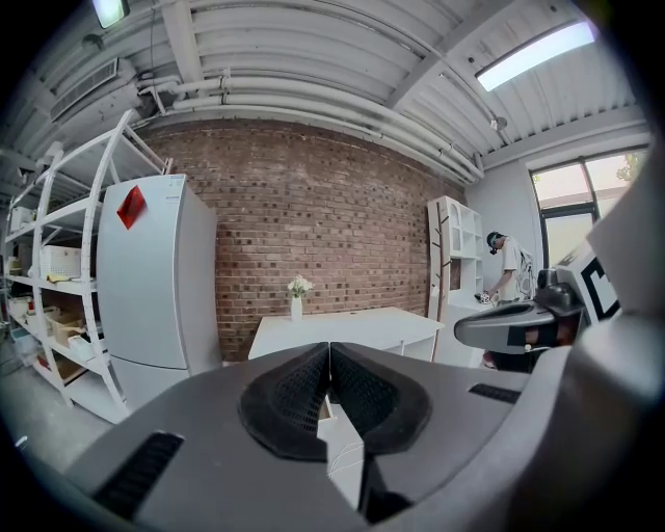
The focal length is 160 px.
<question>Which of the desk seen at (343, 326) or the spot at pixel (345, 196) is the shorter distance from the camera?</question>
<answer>the desk seen at (343, 326)</answer>
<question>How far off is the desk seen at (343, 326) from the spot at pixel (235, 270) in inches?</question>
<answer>34.4 inches</answer>
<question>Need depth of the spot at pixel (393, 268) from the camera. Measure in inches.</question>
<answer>59.3 inches</answer>
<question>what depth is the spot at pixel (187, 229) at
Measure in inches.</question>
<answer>22.1 inches</answer>
